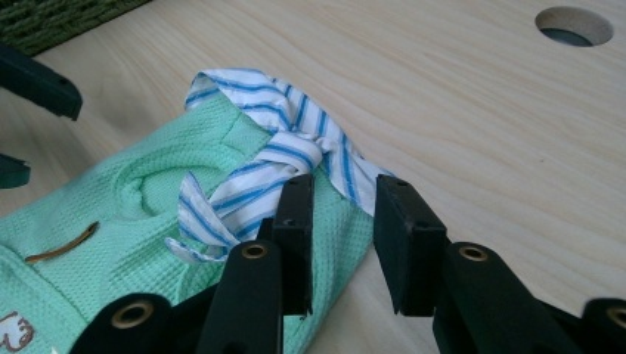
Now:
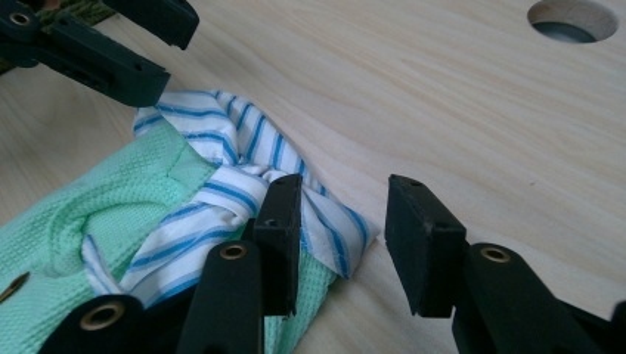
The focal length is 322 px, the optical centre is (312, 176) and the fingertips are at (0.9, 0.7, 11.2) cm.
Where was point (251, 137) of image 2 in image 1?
[297, 112]
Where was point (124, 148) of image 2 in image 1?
[177, 118]
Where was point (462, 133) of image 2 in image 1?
[481, 117]
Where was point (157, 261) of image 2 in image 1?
[226, 208]
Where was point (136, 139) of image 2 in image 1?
[188, 111]
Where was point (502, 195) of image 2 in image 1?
[517, 169]
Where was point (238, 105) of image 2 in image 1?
[280, 85]
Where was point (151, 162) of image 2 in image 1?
[205, 131]
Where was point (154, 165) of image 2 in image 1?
[208, 133]
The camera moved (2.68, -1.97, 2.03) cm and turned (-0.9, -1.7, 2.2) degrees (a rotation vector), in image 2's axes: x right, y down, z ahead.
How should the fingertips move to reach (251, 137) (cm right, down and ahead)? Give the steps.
Same point in image 1: (297, 112)
Lens distortion: small
Corrected for the turn = (297, 112) rotated by (0.9, 1.7, -2.2) degrees = (304, 107)
Parallax in x = 304 - 251 = 53 px
Pixels from centre = 304 - 312 = -8 px
Depth = (focal length · move right - pixels from centre · move ahead) / parallax = (322 · 2.68 - (-8) · 2.03) / 53 = (862.96 - (-16.24)) / 53 = 879.2 / 53 = 16.6 cm
Right of the camera = (x - centre x) · depth / focal length = (251 - 312) · 16.6 / 322 = -3.1 cm
Down from the camera = (y - centre y) · depth / focal length = (137 - 176) · 16.6 / 322 = -2.0 cm
From the fingertips = (right, down, depth) - fingertips = (-3.1, -2.0, 16.6) - (0.9, 0.7, 11.2) = (-4.0, -2.7, 5.4) cm
Between the fingers? no
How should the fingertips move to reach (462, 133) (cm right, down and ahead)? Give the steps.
Same point in image 1: (481, 117)
Lens distortion: small
Corrected for the turn = (481, 117) rotated by (0.9, 1.7, -2.2) degrees = (491, 104)
Parallax in x = 491 - 462 = 29 px
Pixels from centre = 491 - 312 = 179 px
Depth = (focal length · move right - pixels from centre · move ahead) / parallax = (322 · 2.68 - 179 · 2.03) / 29 = (862.96 - 363.37) / 29 = 499.59 / 29 = 17.2 cm
Right of the camera = (x - centre x) · depth / focal length = (462 - 312) · 17.2 / 322 = 8.0 cm
Down from the camera = (y - centre y) · depth / focal length = (133 - 176) · 17.2 / 322 = -2.3 cm
From the fingertips = (right, down, depth) - fingertips = (8.0, -2.3, 17.2) - (0.9, 0.7, 11.2) = (7.1, -3.0, 6.0) cm
Between the fingers? no
